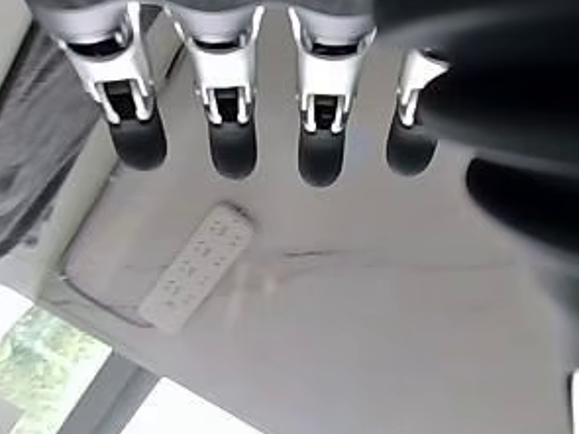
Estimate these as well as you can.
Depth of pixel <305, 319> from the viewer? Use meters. About 0.833 meters.
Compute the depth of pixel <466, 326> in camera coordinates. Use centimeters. That's 78.4 centimeters.
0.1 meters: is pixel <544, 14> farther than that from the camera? no
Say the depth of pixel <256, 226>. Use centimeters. Pixel <256, 226> sits about 80.7 centimeters away.
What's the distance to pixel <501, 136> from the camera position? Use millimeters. That's 72 millimeters.
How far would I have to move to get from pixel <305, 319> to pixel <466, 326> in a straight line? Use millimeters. That's roughly 217 millimeters.
